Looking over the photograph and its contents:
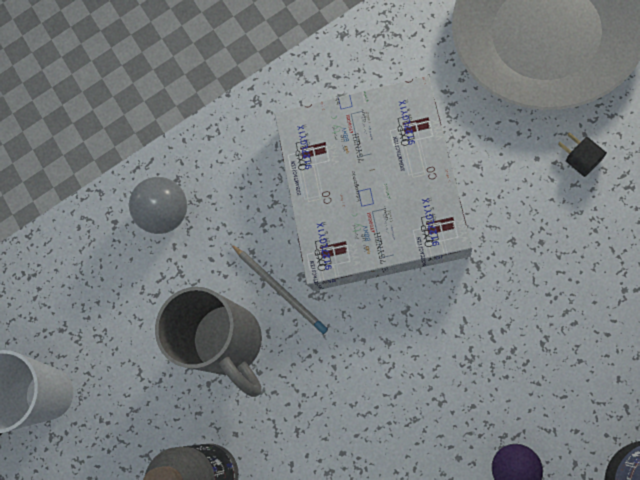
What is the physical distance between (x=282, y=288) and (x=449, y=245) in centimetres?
16.6

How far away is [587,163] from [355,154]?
0.213 metres

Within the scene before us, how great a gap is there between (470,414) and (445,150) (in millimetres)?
243

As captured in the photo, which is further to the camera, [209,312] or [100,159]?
[100,159]

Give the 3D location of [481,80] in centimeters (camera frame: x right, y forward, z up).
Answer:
(15.6, 71.9, 15.4)

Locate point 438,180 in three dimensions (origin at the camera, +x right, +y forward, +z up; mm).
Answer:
(109, 689, 55)

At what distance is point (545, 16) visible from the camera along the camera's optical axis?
745 millimetres

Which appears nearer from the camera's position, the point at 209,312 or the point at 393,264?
the point at 393,264

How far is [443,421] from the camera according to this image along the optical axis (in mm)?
676

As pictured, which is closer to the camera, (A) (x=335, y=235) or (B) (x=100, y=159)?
(A) (x=335, y=235)

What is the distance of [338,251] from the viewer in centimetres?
68.8

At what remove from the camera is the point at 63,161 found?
163.4 cm

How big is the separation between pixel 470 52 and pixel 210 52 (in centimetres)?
101.1

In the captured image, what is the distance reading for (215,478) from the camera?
2.044 feet

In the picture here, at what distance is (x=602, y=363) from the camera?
66.5 cm

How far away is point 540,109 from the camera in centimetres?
70.2

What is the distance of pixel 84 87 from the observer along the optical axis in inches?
65.70
